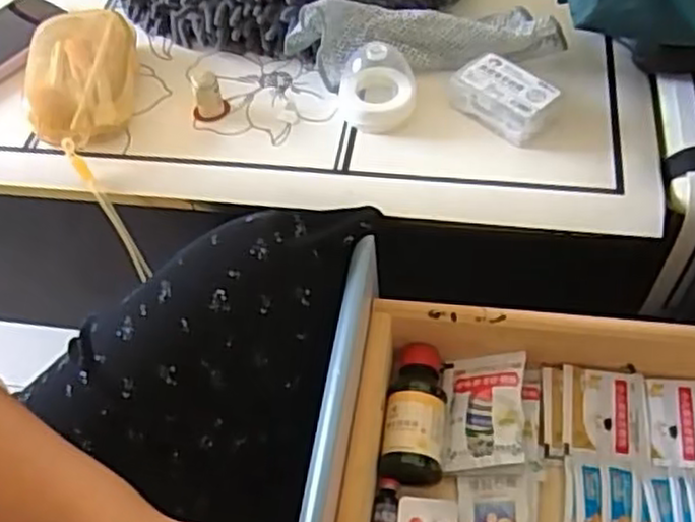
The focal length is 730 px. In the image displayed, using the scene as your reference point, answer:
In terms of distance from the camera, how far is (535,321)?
508mm

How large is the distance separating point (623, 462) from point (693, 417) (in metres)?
0.060

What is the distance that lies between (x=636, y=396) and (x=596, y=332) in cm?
6.1

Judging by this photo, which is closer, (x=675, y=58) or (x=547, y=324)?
(x=547, y=324)

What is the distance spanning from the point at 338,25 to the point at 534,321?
0.919 ft

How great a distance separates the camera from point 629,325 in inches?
19.72

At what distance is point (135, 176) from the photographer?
0.570 meters

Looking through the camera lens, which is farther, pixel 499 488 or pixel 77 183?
pixel 77 183

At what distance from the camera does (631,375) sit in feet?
1.726

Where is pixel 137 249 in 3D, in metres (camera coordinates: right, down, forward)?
(-0.176, -0.009, 0.602)

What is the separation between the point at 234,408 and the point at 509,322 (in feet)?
0.652

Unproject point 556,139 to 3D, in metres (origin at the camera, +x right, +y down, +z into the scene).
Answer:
(0.158, -0.091, 0.566)

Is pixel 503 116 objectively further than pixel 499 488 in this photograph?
Yes

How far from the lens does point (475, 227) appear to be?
54.4 centimetres

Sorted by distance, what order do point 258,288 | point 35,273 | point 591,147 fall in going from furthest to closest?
point 35,273 → point 591,147 → point 258,288

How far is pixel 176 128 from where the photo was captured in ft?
1.947

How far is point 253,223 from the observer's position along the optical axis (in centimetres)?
50.7

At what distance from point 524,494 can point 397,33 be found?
0.365 meters

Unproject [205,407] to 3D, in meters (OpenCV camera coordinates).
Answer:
(-0.093, 0.096, 0.467)

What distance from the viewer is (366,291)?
519 millimetres

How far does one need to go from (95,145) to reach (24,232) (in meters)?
0.135

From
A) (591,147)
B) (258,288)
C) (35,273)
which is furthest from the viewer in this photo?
(35,273)

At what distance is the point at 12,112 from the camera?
2.017 ft
